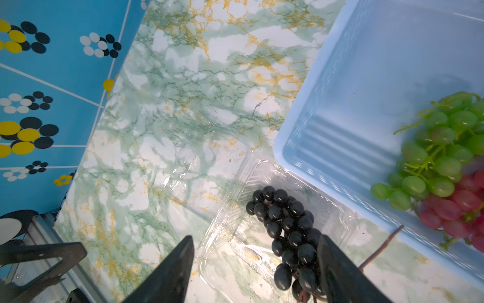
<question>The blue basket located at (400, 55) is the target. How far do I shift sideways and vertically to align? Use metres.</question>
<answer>You point straight at the blue basket after moving 0.187 m right and 0.091 m up.</answer>
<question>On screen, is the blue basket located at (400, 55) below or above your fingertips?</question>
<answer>The blue basket located at (400, 55) appears above the fingertips in the picture.</answer>
